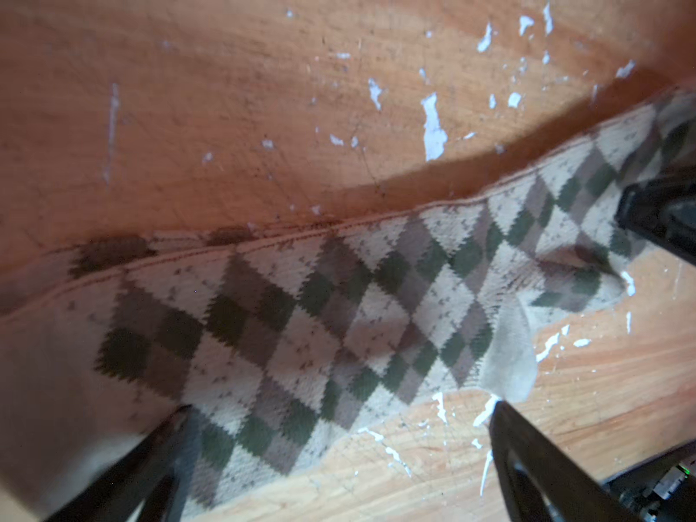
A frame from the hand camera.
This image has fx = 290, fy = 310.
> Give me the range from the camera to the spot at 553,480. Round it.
approx. 6 centimeters
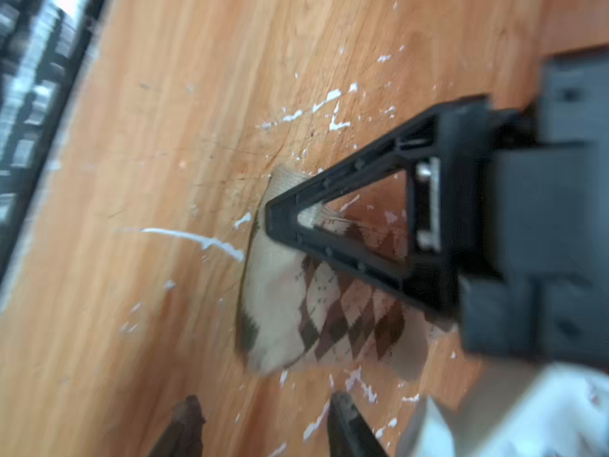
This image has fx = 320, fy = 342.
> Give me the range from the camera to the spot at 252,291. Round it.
approx. 15 centimeters
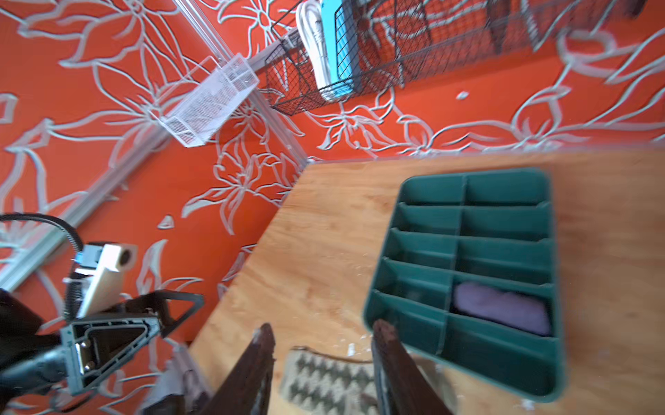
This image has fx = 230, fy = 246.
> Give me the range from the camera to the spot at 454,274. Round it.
approx. 37 centimeters
